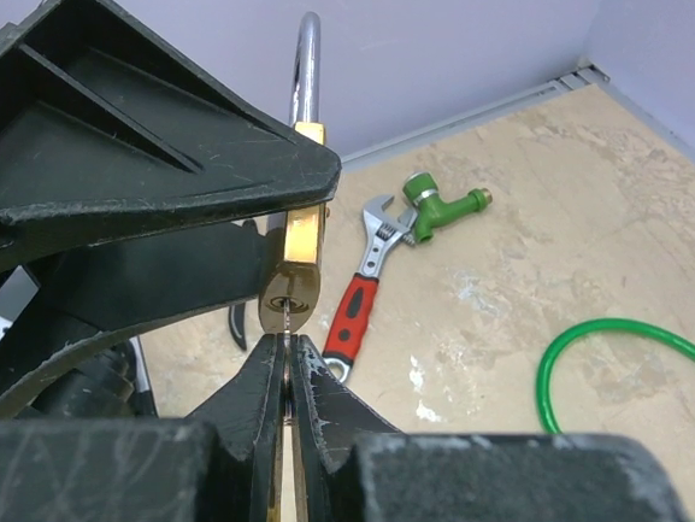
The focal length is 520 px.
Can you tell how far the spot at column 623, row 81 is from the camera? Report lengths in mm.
789 millimetres
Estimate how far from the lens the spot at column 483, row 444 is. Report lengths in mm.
34 millimetres
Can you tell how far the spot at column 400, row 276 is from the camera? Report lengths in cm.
60.7 centimetres
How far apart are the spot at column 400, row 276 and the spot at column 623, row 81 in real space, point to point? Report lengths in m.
0.472 metres
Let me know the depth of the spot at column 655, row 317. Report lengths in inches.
22.4 inches
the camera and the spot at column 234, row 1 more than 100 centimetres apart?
no
